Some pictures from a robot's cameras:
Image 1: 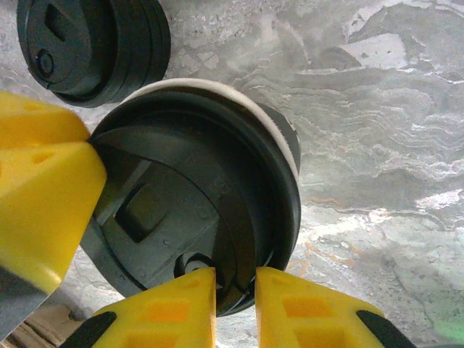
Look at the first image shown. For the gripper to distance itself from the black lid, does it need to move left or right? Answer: Right
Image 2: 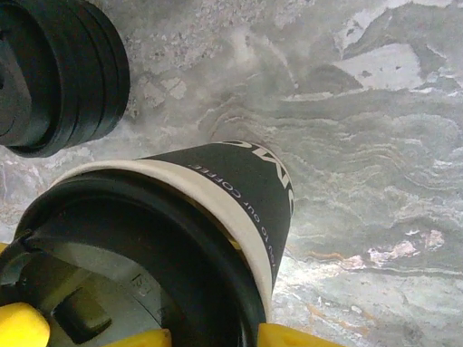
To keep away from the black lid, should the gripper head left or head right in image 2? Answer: Right
